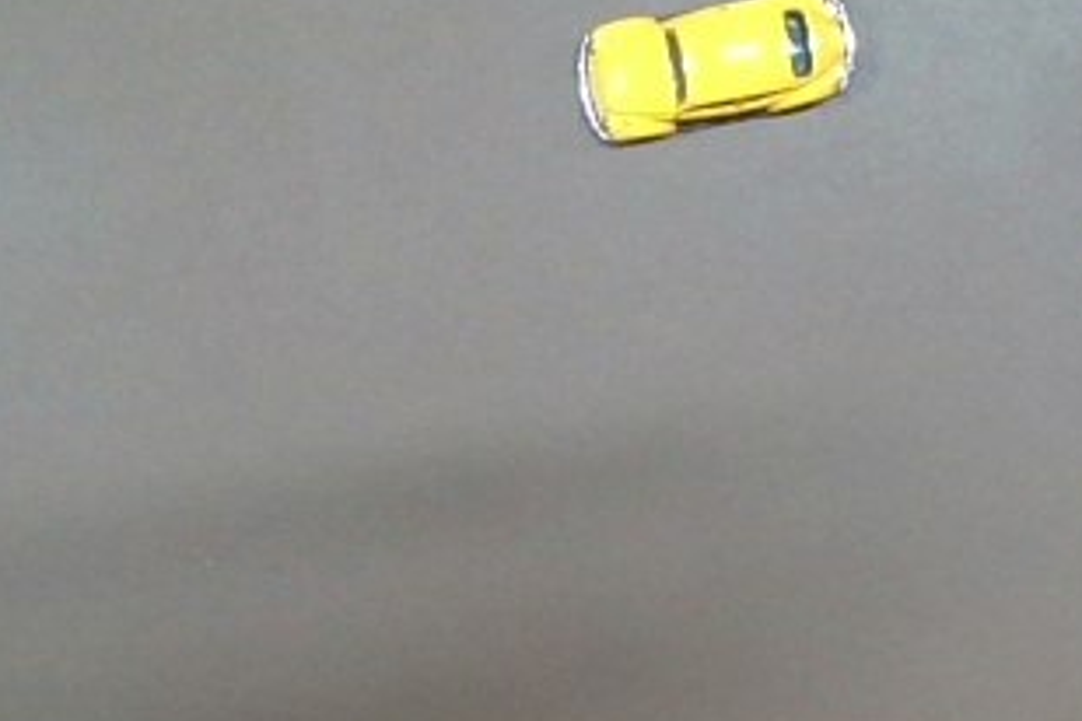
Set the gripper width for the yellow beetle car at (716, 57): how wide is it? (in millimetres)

~41 millimetres

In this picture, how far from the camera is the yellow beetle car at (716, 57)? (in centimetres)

~52.5 centimetres

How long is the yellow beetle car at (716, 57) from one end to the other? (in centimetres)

~11.2 centimetres

